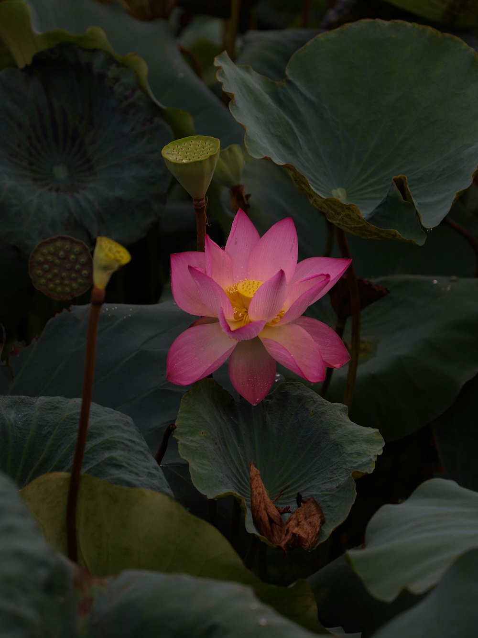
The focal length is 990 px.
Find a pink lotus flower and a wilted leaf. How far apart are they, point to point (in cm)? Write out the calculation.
Pink lotus flower: pixel (254, 309), depth: about 104.7 cm
Wilted leaf: pixel (275, 522), depth: about 100.3 cm
Difference across the image: about 21.8 cm
Depth difference = 104.7 - 100.3 = 4.4 cm
Total distance = sqrt(difference across the image^2 + depth difference^2) = sqrt(21.8^2 + 4.4^2) = 22.2 cm
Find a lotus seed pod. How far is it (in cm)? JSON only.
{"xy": [61, 267], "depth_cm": 130.9}
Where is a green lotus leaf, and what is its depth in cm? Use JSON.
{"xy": [152, 539], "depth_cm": 95.9}
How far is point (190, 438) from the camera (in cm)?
104.4
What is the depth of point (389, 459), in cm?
168.3
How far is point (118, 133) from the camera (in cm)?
171.0
